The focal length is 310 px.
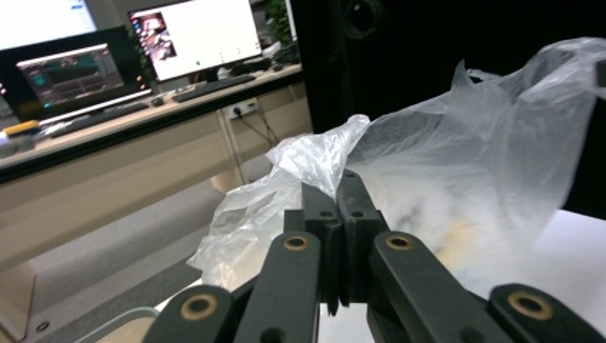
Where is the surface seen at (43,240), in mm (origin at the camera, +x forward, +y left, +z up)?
(1319, 1108, -300)

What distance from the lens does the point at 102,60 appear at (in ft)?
5.234

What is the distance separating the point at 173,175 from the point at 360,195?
162.8 cm

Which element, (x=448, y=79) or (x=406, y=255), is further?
(x=448, y=79)

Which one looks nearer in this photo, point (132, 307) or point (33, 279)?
point (132, 307)

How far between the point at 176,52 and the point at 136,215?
3.982 feet

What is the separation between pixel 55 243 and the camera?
134.9 cm

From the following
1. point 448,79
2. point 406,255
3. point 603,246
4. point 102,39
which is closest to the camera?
point 406,255

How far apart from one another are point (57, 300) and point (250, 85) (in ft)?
4.779

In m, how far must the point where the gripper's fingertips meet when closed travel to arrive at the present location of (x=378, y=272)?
0.046

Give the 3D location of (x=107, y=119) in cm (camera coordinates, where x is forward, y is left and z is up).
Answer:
(155.2, 97.6, 26.1)

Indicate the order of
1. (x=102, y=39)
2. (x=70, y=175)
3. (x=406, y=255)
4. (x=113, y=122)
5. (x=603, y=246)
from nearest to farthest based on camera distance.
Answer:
(x=406, y=255) → (x=603, y=246) → (x=70, y=175) → (x=113, y=122) → (x=102, y=39)

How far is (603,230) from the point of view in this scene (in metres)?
0.412

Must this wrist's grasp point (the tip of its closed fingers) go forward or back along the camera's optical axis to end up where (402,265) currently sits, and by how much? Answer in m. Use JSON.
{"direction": "back", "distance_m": 0.048}

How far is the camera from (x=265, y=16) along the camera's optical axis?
4.170 metres

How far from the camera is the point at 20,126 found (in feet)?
4.386

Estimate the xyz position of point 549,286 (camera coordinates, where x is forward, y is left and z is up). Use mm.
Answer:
(355, -287, -134)

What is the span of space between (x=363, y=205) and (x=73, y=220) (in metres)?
1.655

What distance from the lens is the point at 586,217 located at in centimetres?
43.7

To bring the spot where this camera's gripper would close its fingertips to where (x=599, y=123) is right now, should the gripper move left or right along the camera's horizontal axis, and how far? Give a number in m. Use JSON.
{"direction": "right", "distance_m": 0.787}

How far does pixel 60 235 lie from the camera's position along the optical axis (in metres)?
1.352

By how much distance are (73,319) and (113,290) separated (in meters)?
0.186

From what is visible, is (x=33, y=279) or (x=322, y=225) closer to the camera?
(x=322, y=225)

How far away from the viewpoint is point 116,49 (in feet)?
5.287

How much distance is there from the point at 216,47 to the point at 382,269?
189.6 cm

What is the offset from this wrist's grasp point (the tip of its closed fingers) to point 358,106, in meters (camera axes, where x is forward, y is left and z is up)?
(1.354, -0.258, 0.313)

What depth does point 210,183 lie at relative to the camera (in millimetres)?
2469
